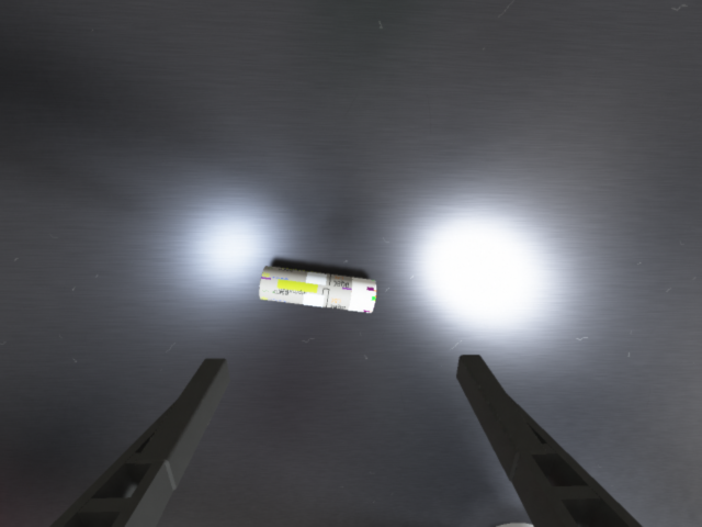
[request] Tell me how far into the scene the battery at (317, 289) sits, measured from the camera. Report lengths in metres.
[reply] It's about 0.177 metres away.
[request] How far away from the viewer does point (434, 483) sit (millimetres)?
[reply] 260 millimetres or so.
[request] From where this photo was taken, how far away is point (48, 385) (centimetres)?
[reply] Somewhere near 21.1 centimetres.
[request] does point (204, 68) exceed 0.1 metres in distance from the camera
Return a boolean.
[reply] true
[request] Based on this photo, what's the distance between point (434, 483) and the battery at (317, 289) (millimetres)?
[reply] About 218 millimetres.
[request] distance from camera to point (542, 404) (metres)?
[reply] 0.239 metres or so.
